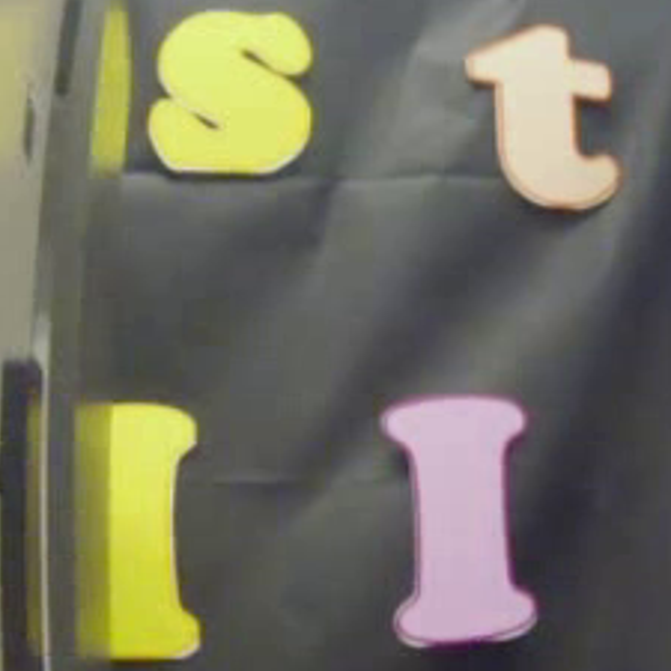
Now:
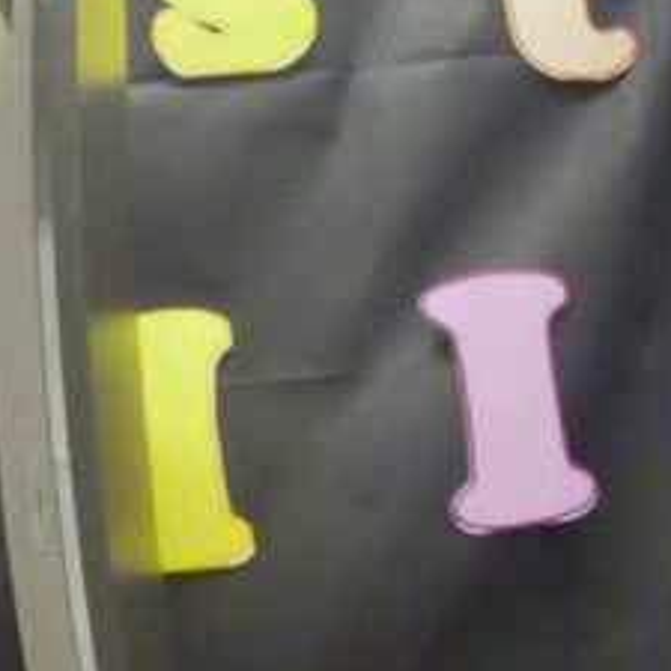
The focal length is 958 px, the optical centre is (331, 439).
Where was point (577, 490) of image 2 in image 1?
[517, 611]
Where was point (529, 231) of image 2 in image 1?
[495, 354]
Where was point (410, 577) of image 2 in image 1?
out of view
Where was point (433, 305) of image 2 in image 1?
[394, 423]
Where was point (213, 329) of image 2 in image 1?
[178, 427]
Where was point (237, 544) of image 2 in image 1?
[183, 637]
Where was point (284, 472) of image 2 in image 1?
[234, 572]
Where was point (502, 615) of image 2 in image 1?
out of view
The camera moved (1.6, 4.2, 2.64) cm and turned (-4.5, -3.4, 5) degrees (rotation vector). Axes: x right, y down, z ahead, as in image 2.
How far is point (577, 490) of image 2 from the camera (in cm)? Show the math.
In image 1: (517, 611)
Lens distortion: too large to triangulate
Depth ≈ 90.6 cm
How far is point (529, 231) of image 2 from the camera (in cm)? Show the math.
In image 1: (495, 354)
Lens distortion: too large to triangulate
Depth ≈ 92.5 cm
